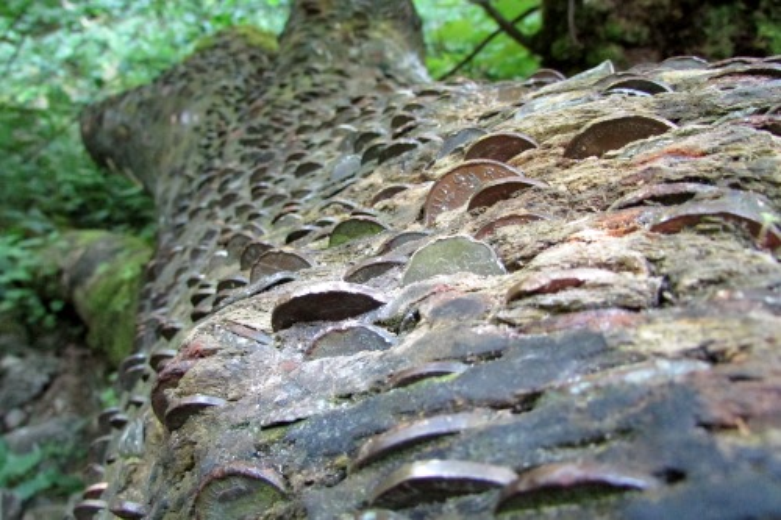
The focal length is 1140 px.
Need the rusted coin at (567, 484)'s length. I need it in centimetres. 2.3 centimetres.
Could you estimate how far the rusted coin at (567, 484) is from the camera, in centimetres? 17.4 centimetres.
